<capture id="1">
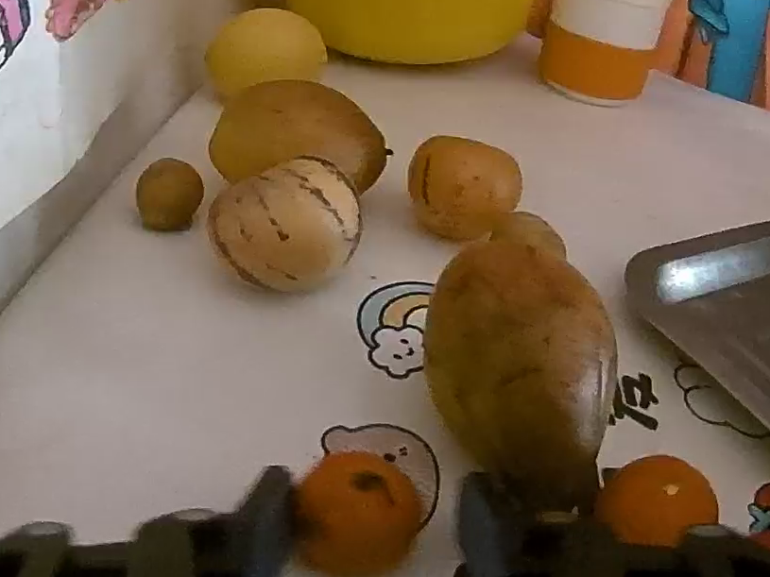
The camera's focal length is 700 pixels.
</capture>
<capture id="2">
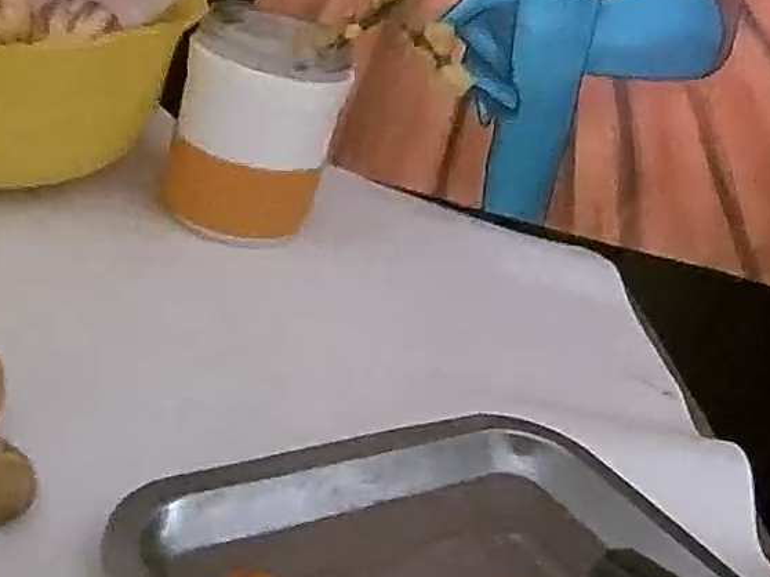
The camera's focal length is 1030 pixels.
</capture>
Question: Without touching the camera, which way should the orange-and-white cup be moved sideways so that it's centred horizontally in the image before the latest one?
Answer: Left.

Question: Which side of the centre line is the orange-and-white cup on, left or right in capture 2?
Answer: Left.

